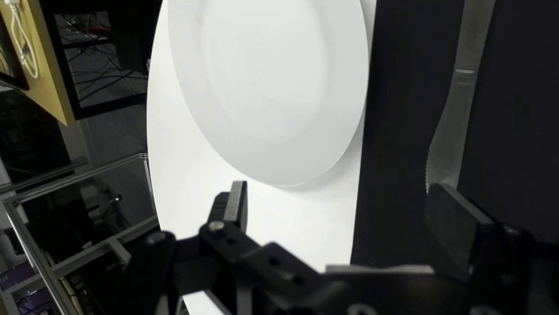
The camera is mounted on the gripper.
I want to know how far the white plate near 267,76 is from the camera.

About 11.8 in from the camera.

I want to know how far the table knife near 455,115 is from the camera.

About 8.2 in from the camera.

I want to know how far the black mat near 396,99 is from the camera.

About 9.1 in from the camera.

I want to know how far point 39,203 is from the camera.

About 133.5 in from the camera.

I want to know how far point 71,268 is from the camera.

About 86.2 in from the camera.

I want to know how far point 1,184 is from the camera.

About 126.1 in from the camera.

